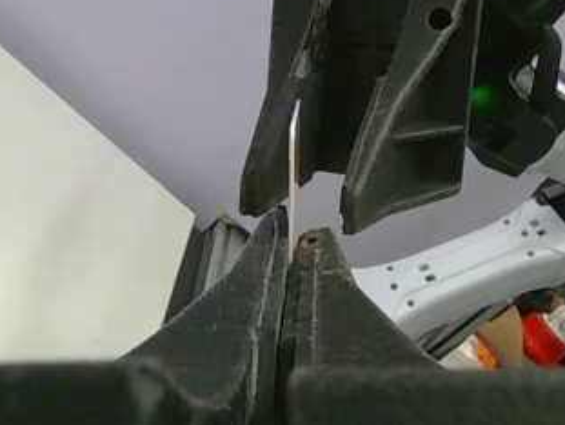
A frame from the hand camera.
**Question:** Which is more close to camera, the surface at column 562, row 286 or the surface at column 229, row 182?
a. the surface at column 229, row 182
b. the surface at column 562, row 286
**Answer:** b

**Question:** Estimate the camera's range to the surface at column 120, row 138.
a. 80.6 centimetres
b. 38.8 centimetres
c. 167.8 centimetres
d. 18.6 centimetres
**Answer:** a

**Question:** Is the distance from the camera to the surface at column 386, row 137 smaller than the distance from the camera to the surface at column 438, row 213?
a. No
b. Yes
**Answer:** b

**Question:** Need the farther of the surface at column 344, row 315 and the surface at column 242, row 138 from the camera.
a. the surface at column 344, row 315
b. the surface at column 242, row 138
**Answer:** b

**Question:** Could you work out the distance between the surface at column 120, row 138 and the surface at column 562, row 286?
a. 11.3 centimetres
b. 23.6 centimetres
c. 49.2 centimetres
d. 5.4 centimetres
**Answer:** c

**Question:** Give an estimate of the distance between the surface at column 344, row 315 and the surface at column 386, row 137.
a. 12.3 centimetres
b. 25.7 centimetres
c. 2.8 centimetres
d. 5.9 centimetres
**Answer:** a

